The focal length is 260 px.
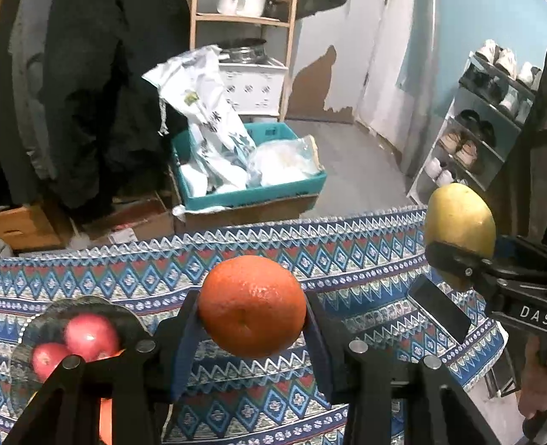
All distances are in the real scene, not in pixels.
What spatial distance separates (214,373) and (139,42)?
609mm

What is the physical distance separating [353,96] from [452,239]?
6.238ft

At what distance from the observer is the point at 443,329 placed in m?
0.367

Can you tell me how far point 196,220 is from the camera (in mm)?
547

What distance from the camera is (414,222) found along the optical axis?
528 millimetres

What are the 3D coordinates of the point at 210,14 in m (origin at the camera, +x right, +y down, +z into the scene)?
(-0.154, -0.572, 0.526)

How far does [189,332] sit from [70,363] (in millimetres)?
46

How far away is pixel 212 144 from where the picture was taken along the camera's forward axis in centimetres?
55.8

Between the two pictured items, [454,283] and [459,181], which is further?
[459,181]

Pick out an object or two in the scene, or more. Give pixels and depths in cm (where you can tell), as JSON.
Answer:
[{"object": "black phone", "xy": [437, 312], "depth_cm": 38.9}, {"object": "shoe rack", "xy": [479, 130]}, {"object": "patterned tablecloth", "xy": [293, 257], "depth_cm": 42.7}]

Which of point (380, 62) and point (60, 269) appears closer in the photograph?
point (60, 269)

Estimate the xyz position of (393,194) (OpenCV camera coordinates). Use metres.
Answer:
(0.660, -0.152, 1.311)

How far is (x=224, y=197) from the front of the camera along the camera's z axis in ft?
1.751

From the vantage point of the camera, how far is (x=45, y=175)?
1.404 ft

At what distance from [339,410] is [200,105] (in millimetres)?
578

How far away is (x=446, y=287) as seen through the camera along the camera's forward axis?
17.25 inches

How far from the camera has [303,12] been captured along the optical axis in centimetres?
64.8

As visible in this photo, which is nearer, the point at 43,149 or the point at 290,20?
the point at 43,149
